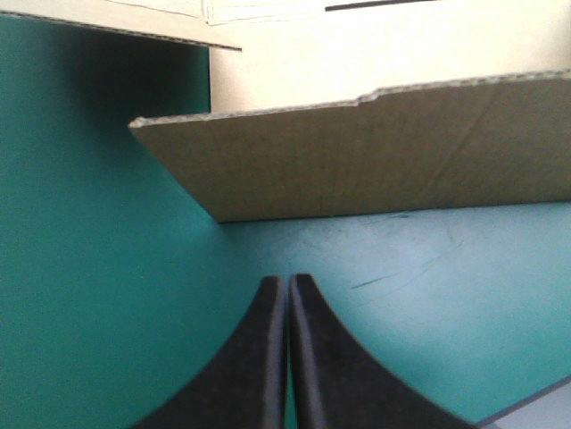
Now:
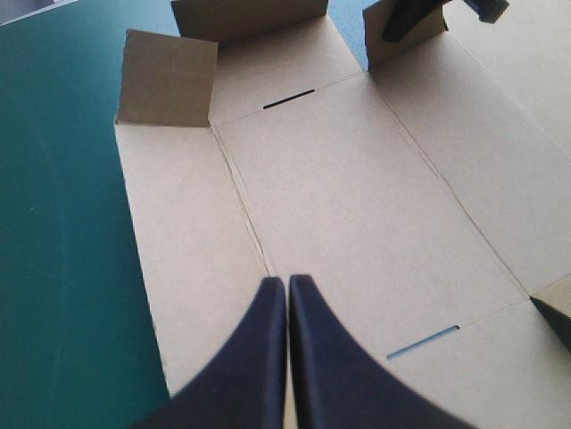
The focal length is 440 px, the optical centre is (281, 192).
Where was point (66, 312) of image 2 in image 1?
out of view
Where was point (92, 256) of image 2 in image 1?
out of view
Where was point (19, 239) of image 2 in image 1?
out of view
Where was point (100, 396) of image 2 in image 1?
out of view
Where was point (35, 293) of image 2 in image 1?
out of view
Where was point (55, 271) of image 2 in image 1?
out of view
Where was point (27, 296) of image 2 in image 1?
out of view
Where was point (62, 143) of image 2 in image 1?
out of view
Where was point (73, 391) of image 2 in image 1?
out of view
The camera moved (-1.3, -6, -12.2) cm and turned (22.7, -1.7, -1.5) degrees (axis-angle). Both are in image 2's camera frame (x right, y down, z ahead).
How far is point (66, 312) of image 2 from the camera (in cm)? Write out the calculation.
Match in image 1: out of view, so can't triangulate
Estimated depth ≈ 36.2 cm
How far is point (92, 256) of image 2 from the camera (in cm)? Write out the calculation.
Match in image 1: out of view, so can't triangulate
Estimated depth ≈ 39.0 cm
